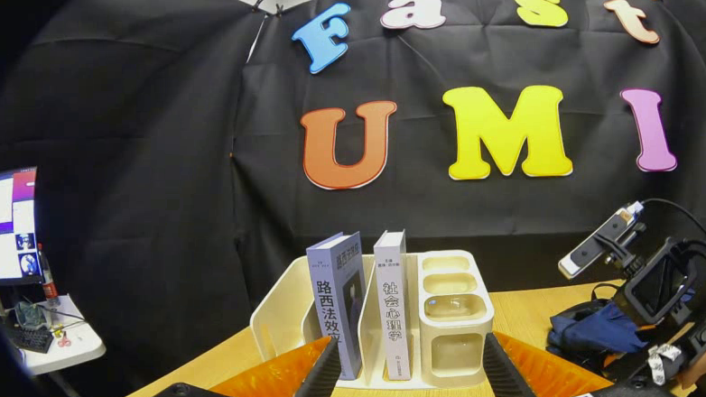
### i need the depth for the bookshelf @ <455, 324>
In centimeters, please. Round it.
30

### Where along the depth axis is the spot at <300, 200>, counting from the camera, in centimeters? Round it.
87

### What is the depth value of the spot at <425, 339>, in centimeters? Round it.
31

